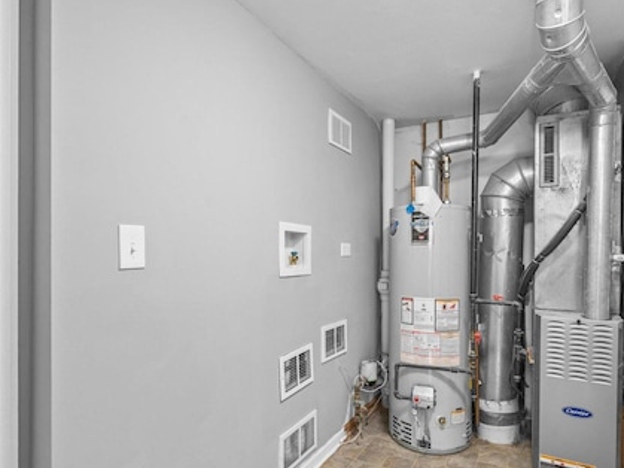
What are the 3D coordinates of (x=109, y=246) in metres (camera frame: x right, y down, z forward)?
(-0.62, 0.04, 1.20)

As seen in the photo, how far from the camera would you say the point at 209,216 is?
1.57 metres

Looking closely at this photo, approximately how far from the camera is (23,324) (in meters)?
1.06

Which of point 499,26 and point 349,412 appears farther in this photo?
point 349,412

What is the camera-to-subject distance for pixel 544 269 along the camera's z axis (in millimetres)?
2332

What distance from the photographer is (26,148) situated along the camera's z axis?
1.10m

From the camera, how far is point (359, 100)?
3.00 meters

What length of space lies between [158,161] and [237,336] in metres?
0.80

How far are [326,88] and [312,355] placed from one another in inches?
67.3

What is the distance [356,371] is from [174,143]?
2.12m

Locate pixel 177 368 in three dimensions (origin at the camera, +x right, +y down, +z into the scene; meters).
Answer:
(-0.49, 0.50, 1.39)

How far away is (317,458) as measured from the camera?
2.26 meters

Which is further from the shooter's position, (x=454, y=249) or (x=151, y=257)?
(x=454, y=249)

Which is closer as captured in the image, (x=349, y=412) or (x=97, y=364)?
(x=97, y=364)

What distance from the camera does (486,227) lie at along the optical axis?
2.77 m

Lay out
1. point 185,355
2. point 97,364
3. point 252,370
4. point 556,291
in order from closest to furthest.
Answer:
point 97,364 → point 185,355 → point 252,370 → point 556,291

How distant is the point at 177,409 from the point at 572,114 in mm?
2644

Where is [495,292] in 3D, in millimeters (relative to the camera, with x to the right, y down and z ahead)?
(1312, 430, 2677)

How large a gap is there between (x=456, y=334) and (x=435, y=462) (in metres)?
0.81

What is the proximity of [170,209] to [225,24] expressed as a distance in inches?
34.4

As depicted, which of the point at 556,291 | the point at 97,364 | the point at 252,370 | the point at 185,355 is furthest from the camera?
the point at 556,291

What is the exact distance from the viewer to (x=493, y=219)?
8.96 feet

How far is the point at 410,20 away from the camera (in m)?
1.94
